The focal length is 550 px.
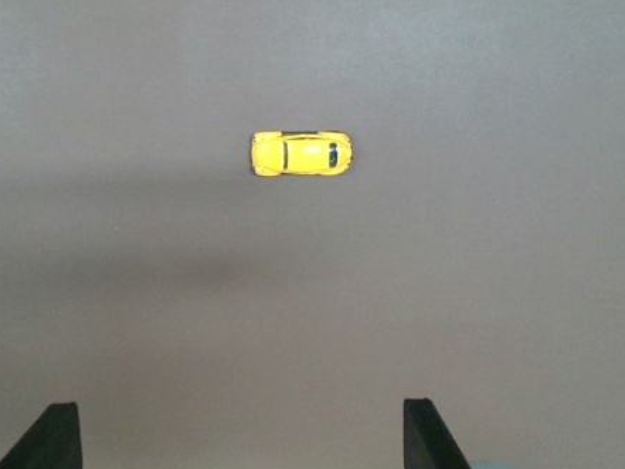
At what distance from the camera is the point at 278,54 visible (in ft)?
1.860

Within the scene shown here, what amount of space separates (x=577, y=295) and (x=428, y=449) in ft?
1.883

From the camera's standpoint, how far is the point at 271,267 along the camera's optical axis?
625 mm

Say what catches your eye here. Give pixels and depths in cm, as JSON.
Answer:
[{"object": "car", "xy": [302, 153], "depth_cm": 55.0}]

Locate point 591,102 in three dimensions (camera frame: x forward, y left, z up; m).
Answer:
(0.582, -0.291, 0.138)

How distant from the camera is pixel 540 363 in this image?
654mm

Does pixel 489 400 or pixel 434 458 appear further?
pixel 489 400

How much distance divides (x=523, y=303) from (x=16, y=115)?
0.602 m

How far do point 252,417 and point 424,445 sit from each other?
57.2cm

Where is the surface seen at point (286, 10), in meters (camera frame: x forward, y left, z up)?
(0.555, 0.027, 0.231)

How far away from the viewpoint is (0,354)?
0.641 meters

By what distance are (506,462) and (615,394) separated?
15.0 cm

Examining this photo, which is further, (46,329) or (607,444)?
(607,444)

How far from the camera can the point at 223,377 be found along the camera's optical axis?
2.145 ft

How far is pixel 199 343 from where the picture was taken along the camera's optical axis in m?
0.643

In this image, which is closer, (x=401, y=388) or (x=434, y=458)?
(x=434, y=458)

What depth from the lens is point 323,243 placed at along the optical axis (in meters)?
0.619

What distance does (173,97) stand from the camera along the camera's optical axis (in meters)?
0.574
